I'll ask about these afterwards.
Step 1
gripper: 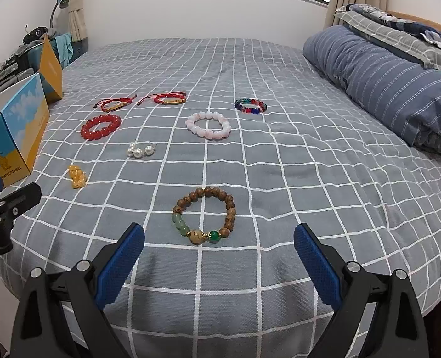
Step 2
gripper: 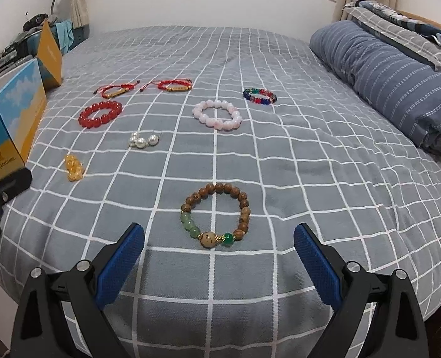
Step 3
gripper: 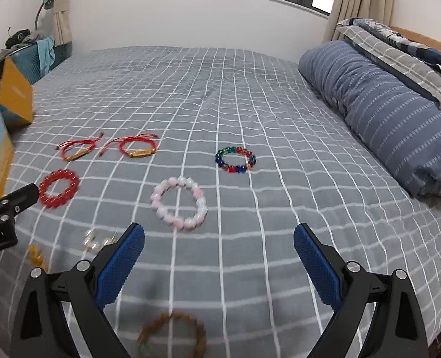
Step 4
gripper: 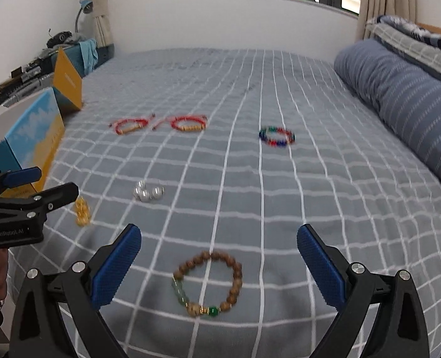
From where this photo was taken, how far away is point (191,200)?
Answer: 22 centimeters
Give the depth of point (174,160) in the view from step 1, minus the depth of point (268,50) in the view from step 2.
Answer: -52 centimeters
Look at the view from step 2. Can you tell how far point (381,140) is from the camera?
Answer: 28 centimeters
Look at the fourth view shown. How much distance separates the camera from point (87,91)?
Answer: 66 centimeters
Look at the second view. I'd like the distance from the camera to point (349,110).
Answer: 35 centimeters
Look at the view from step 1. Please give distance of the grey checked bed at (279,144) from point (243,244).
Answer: 16 centimeters
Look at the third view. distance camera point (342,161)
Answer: 34 centimeters
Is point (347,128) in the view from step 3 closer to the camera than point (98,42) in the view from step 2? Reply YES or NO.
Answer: YES
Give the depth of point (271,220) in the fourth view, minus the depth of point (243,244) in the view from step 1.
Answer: 4 centimeters
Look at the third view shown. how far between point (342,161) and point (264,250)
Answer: 27 centimeters
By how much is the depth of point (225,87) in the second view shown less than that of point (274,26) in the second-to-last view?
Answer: 47 centimeters
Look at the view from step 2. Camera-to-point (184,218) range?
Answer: 15 centimeters
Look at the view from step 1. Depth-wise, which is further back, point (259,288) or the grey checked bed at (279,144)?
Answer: The grey checked bed at (279,144)
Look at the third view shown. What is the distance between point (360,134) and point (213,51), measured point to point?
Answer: 83 centimeters
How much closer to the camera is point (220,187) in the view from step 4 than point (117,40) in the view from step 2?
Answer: 54 centimeters
